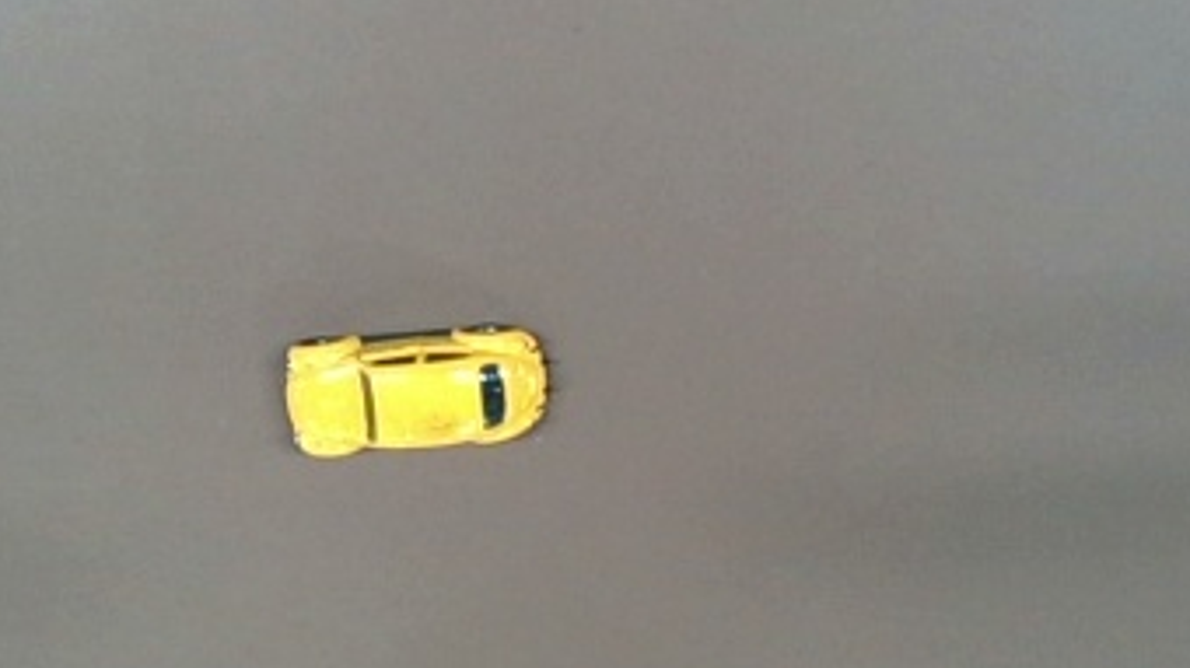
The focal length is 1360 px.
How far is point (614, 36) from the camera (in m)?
0.539
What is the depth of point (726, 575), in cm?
57.4
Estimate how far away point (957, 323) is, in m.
0.552
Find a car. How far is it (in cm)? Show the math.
Pixel: (463, 382)
Endpoints: (287, 400), (549, 380)
Apparent span = √((549 − 287)² + (400 − 380)²) = 263 px
Real span ≈ 10.6 cm
Depth = focal length × real span ÷ apparent span = 1360 × 10.6 ÷ 263 = 54.8 cm
